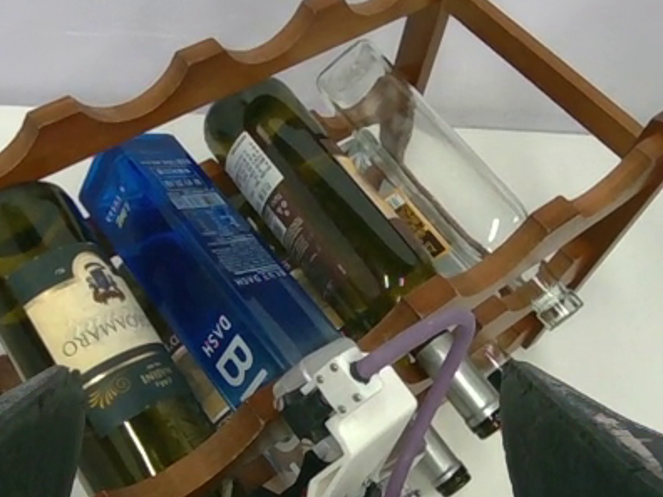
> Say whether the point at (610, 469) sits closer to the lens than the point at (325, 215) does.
yes
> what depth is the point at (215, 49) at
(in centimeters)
about 43.7cm
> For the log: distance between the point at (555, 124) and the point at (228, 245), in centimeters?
about 52.8cm
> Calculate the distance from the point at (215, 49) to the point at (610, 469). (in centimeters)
about 38.7cm
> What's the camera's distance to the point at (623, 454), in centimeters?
about 9.4cm
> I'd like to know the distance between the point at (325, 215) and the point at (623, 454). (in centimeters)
about 38.0cm
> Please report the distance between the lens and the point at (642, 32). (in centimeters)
about 74.6cm
